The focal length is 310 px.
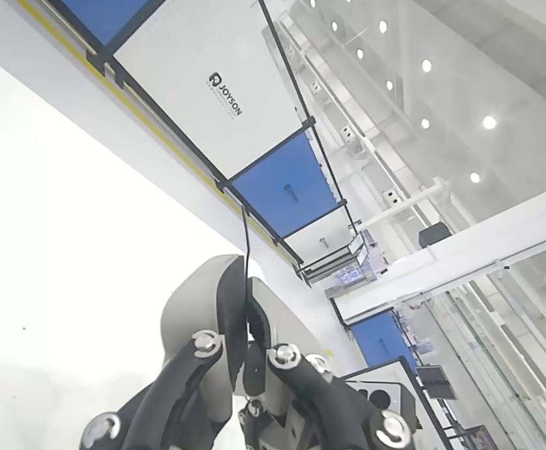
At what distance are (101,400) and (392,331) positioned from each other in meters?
3.82

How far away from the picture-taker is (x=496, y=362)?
162.03 inches

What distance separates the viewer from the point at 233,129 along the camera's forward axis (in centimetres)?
244.0

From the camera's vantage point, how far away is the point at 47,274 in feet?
0.80

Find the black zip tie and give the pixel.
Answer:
(247, 240)

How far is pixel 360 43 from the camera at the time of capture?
558.6 cm

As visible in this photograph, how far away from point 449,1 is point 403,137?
184.8 cm

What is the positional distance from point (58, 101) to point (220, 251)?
1472mm

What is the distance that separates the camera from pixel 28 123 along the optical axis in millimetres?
327

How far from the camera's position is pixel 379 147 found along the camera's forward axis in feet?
18.31

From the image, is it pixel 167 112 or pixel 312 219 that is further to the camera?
pixel 312 219

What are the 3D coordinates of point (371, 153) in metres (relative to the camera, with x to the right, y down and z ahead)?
(1.654, -1.161, 5.468)

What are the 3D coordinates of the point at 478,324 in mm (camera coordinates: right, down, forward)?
(3009, 1455, 4397)

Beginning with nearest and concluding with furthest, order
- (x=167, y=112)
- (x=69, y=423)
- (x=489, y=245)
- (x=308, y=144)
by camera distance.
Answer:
1. (x=69, y=423)
2. (x=167, y=112)
3. (x=308, y=144)
4. (x=489, y=245)

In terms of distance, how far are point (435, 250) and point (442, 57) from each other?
2.53 metres

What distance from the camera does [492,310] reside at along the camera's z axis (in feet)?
14.48

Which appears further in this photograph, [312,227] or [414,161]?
[414,161]

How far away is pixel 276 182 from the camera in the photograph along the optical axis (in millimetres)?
2914
